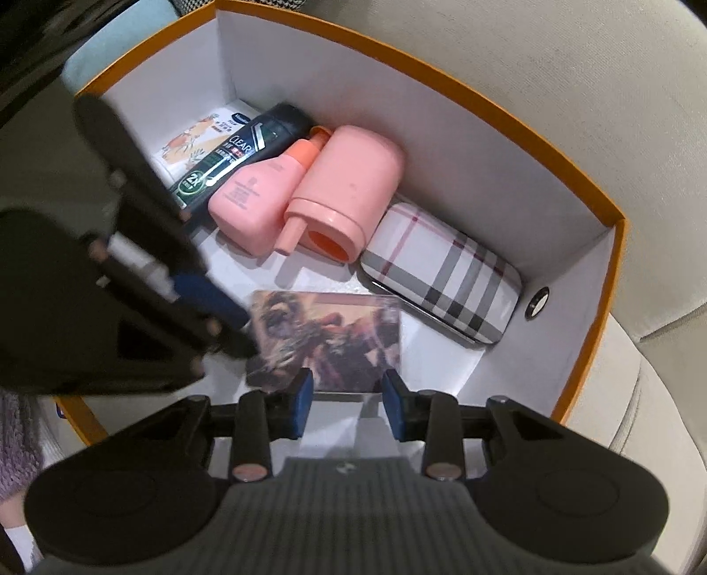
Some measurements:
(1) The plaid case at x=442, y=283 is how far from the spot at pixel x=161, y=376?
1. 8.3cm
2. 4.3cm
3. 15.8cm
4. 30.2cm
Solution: 3. 15.8cm
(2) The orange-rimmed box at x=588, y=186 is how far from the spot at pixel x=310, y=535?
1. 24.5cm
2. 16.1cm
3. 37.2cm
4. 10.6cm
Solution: 2. 16.1cm
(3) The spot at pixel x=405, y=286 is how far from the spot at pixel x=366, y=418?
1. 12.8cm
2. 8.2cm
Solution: 2. 8.2cm
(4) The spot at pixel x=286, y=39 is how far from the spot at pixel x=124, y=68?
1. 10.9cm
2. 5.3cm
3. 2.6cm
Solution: 1. 10.9cm
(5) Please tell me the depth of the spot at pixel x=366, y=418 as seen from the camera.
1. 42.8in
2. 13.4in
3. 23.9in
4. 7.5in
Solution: 4. 7.5in
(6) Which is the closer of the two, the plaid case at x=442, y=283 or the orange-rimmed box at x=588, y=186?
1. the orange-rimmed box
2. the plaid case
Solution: 1. the orange-rimmed box
